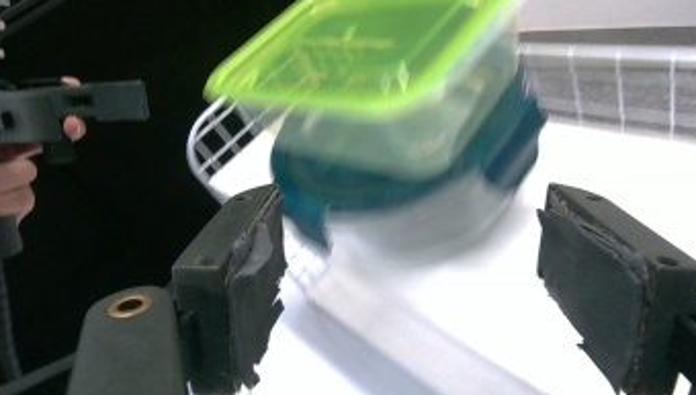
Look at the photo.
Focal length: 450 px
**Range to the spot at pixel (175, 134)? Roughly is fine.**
124 centimeters

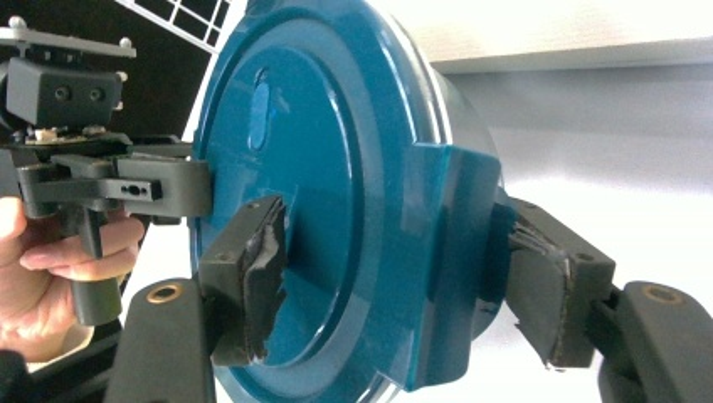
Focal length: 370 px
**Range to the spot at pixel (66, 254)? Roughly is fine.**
21 centimeters

